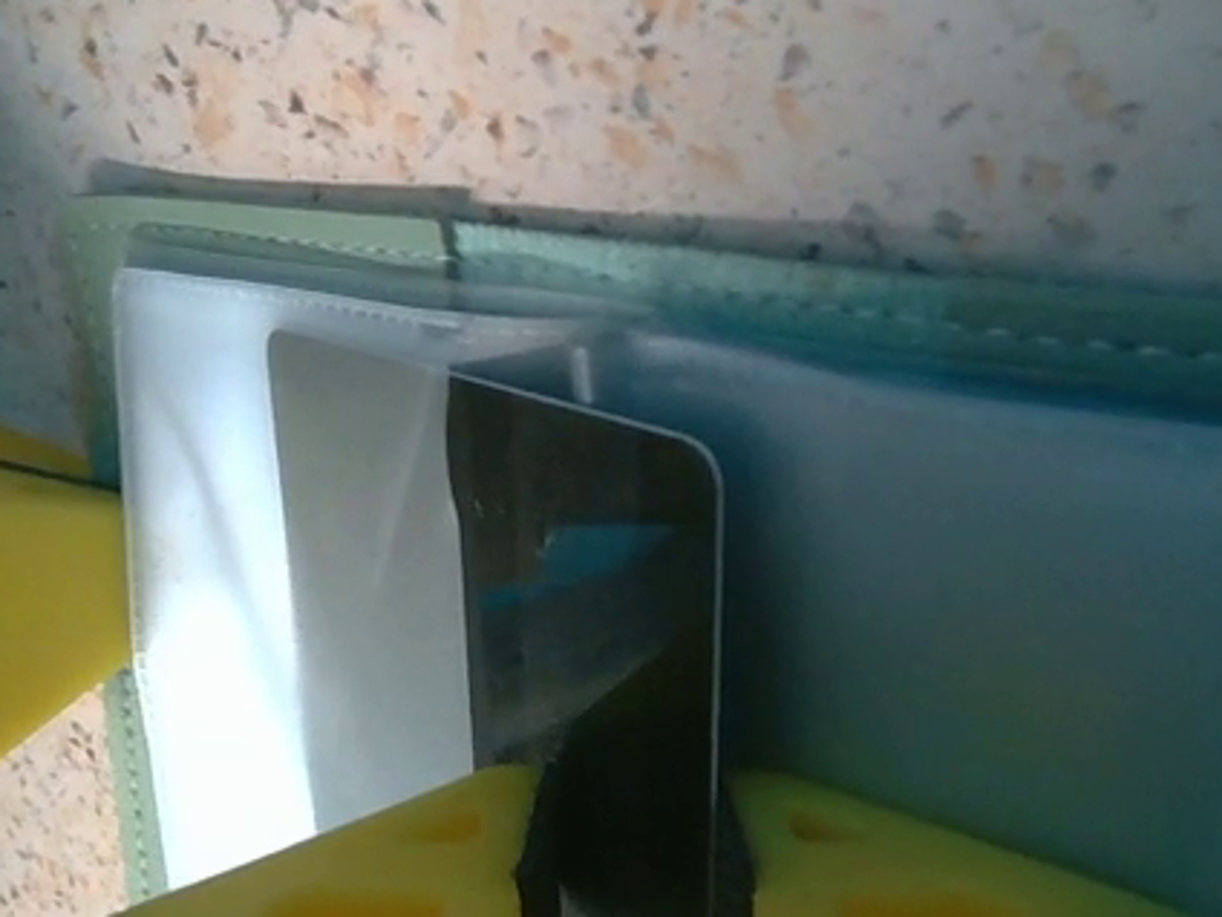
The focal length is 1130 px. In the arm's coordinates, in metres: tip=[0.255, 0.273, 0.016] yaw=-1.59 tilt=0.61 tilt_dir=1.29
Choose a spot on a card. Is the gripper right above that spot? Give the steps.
Card: at (589, 653)
Where the gripper would land: (634, 823)
Error right in the image ~ -0.004 m
Error up in the image ~ 0.015 m
Image right, in the arm's axes = (cos(yaw), sin(yaw)) = (cos(-1.59), sin(-1.59)) = (-0.019, -1.000)
Image up, in the arm's axes = (-sin(yaw), cos(yaw)) = (1.000, -0.019)
Move = error right * image right + error up * image up = -0.004 * (-0.019, -1.000) + 0.015 * (1.000, -0.019) = (0.015, 0.004) m
Target = tip + move = (0.255, 0.273) + (0.015, 0.004) = (0.270, 0.277) m
Distance to move = sqrt(0.015**2 + 0.004**2) = 0.016 m
Lined up (within 0.02 m)? 0.016 < 0.02, so yes
